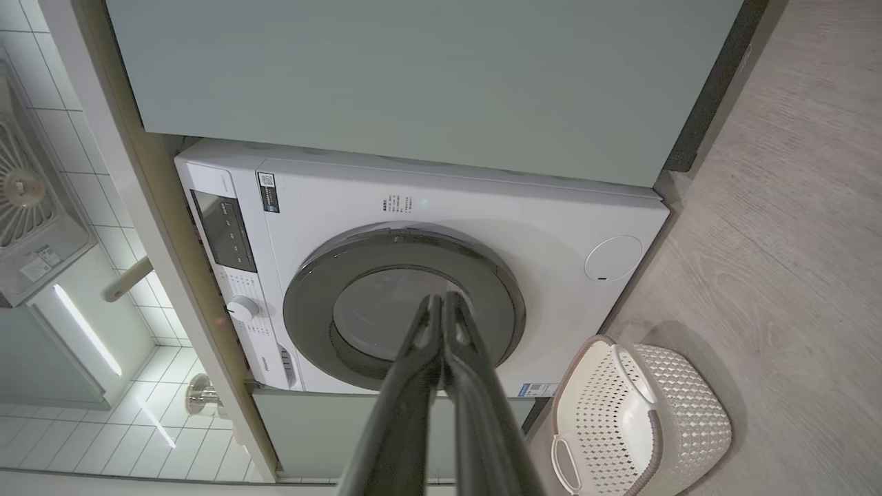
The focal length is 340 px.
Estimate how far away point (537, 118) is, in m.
0.49
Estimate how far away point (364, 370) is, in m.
0.77
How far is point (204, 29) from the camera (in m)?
0.41
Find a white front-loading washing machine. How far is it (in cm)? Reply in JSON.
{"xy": [344, 233], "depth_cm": 57.9}
